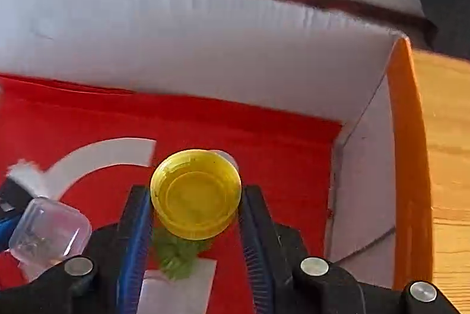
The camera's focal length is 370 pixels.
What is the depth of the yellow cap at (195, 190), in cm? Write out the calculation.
True span ≈ 3.2 cm
Endpoints: (189, 149), (204, 240)
Span in the image = sqrt((204 - 189)^2 + (240 - 149)^2) = 92 px
Depth = focal length * true span / span in the image = 370 * 3.2 / 92 = 12.9 cm
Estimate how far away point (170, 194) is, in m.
0.124
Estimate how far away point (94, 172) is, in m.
0.236
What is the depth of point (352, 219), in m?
0.182
